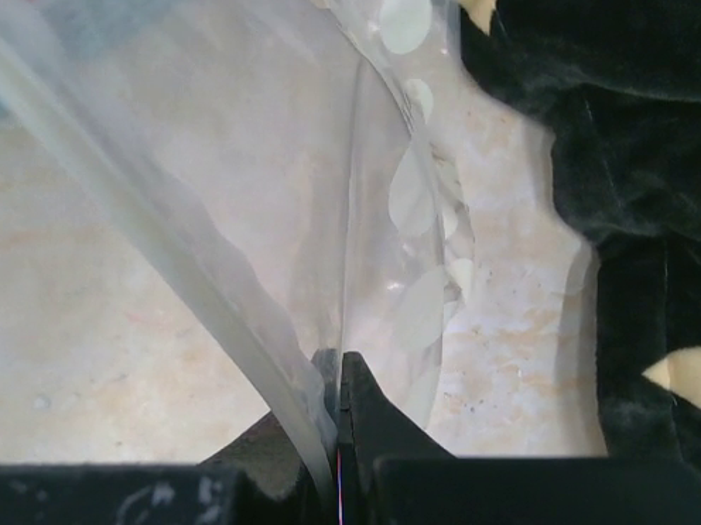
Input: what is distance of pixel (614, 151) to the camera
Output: 0.309 meters
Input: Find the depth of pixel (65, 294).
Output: 0.307 meters
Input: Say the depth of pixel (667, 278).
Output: 0.321 meters
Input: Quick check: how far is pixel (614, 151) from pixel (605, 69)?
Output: 0.048 meters
